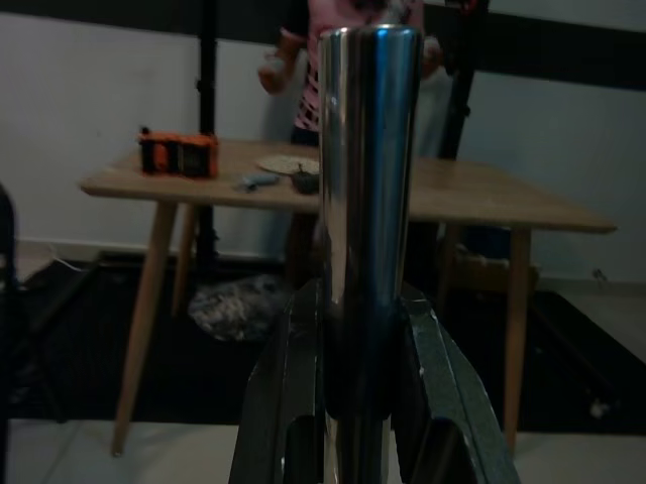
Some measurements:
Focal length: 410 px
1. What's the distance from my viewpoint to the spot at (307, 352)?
7.2 cm.
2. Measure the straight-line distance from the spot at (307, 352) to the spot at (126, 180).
75.9 cm.
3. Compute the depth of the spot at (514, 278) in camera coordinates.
90.7 cm.
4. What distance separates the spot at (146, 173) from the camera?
77.3 cm.
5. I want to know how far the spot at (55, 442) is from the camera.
91.8 cm.
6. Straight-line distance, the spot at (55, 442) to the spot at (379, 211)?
114.6 cm.
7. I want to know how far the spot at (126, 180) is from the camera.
73.1 cm.
